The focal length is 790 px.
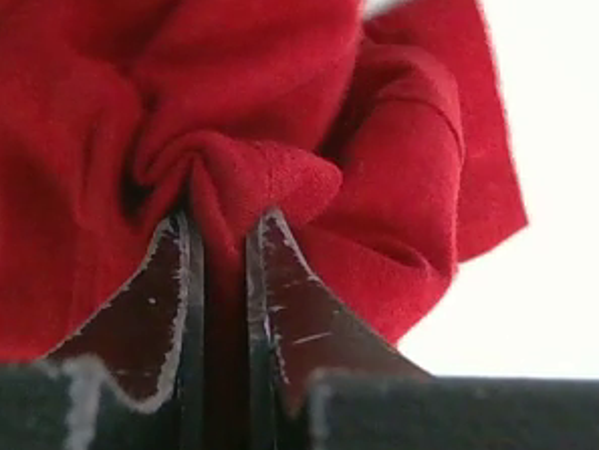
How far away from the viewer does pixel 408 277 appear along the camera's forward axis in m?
0.183

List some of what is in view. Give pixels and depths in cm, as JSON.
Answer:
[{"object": "red shirt", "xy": [247, 186], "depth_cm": 13.9}]

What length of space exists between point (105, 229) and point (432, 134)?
0.292 feet

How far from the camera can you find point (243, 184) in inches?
5.47

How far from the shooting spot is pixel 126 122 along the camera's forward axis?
0.154 m

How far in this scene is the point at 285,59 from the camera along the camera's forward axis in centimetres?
16.7

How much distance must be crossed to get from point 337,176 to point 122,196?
46 mm

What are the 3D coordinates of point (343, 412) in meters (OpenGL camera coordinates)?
(0.002, -0.008, -0.036)

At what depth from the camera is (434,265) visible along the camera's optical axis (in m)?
0.195

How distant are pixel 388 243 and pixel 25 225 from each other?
8.0cm

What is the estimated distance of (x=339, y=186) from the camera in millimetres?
184

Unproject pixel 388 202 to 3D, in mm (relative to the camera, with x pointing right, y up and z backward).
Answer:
(20, 6, -188)

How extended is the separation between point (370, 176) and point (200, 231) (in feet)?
0.230

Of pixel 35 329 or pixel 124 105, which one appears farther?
pixel 35 329

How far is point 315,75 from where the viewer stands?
17.3 centimetres

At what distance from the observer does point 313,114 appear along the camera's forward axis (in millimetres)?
178

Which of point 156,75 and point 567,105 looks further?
point 567,105

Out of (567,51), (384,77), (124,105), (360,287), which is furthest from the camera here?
(567,51)
